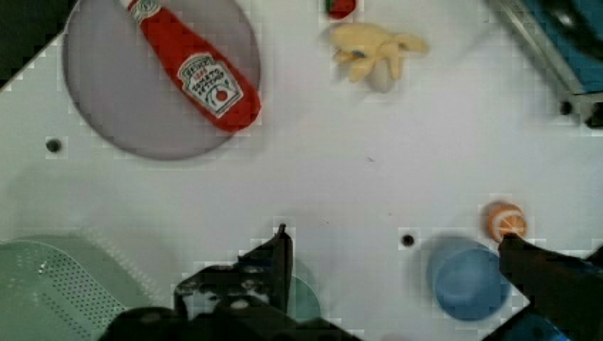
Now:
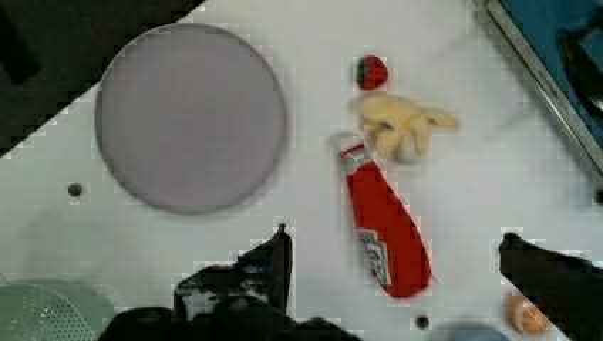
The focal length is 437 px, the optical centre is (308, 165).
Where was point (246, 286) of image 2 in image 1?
on the gripper
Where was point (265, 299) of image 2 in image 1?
on the gripper
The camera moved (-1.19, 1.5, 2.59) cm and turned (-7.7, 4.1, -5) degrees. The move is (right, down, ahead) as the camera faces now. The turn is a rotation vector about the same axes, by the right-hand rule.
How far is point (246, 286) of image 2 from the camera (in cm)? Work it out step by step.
Same point in image 1: it moves with the camera, so can't triangulate
Estimated depth ≈ 11.5 cm
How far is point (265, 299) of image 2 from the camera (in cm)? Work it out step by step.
Same point in image 1: it moves with the camera, so can't triangulate
Estimated depth ≈ 10.7 cm
